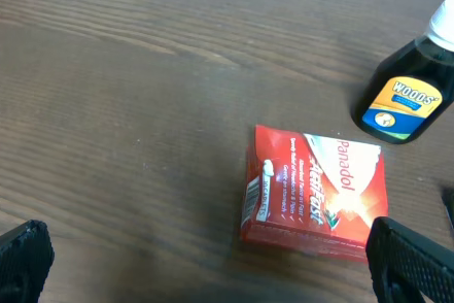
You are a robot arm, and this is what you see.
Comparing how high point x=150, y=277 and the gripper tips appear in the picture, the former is lower.
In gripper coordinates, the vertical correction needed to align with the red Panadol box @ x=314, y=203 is 57 millimetres down.
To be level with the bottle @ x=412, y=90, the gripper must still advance 136 millimetres.
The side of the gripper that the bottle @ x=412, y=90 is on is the right.
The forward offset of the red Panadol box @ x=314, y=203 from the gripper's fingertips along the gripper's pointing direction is 81 millimetres.
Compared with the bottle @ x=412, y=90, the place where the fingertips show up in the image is lower.
